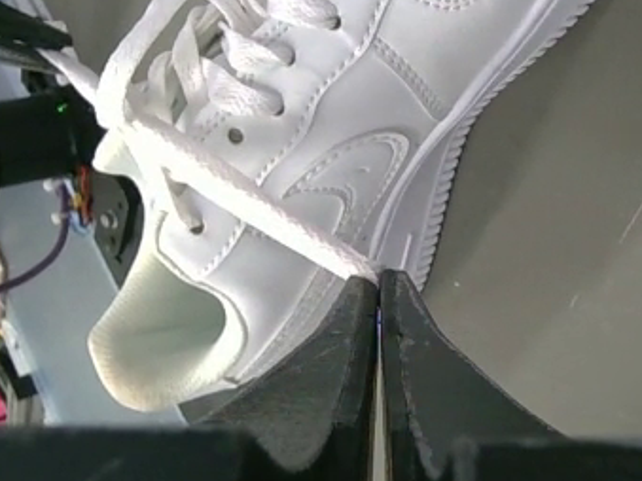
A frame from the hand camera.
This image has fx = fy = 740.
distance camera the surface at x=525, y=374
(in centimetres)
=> 26 cm
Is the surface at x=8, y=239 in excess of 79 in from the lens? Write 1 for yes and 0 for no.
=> 0
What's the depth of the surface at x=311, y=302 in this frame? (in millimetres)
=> 242 mm
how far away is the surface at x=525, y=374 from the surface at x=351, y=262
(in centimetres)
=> 13 cm
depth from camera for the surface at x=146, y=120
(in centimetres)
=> 19 cm
